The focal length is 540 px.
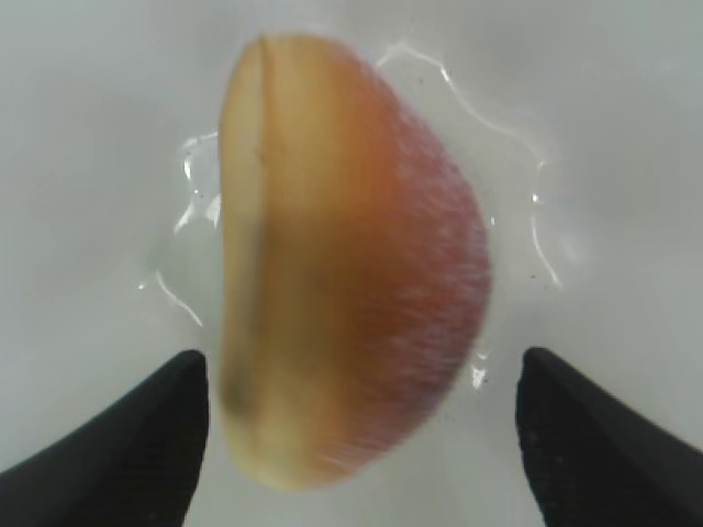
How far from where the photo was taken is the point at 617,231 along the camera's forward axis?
0.155m

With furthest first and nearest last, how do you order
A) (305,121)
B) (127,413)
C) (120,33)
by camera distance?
(120,33), (305,121), (127,413)

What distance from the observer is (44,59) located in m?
0.126

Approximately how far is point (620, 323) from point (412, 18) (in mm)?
106

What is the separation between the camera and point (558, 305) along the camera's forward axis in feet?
0.537

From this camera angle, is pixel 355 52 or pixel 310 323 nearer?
pixel 310 323

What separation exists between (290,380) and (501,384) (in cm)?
8.0

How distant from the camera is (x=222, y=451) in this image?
0.570 ft

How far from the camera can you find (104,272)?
0.499ft

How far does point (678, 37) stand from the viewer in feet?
0.433

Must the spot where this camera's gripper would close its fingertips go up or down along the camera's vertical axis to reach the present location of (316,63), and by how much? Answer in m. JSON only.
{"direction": "up", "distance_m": 0.070}

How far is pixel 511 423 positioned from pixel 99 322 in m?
0.133

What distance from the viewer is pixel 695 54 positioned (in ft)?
0.429

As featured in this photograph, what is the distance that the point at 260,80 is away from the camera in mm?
113

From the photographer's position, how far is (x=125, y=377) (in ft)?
0.561

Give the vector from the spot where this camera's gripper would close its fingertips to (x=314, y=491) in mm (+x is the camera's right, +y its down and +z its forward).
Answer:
(-14, 47, 53)

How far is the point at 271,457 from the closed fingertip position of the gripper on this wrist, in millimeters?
27

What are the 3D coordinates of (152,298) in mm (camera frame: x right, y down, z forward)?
(-59, 15, 161)

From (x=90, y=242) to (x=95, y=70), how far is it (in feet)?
0.147

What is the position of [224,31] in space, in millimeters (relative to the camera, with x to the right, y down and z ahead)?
(-35, -58, 148)

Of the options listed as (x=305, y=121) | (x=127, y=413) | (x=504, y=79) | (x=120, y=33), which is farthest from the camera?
(x=504, y=79)

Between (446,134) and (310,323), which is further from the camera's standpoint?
(446,134)

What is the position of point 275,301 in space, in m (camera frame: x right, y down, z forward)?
(-0.016, 0.012, 0.112)

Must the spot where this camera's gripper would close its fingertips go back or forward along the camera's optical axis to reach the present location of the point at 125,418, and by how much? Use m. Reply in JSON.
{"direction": "back", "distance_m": 0.032}

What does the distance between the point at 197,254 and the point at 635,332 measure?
0.131 meters

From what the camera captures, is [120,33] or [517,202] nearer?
[120,33]
